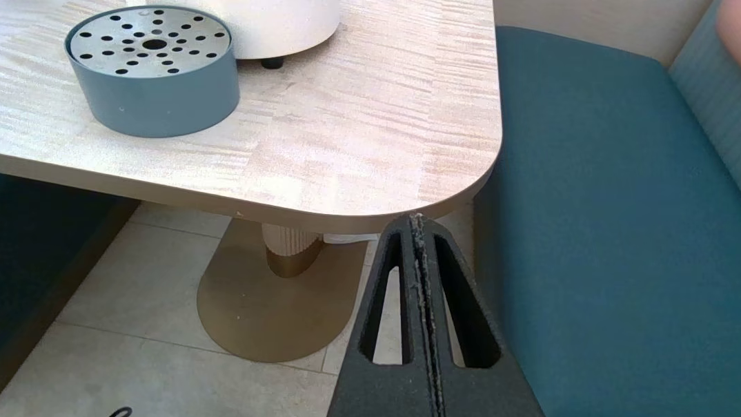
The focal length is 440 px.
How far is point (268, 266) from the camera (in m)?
1.158
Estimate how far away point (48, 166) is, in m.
0.313
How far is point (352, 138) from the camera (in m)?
0.365
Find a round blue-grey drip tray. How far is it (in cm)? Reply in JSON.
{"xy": [148, 50], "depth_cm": 33.6}
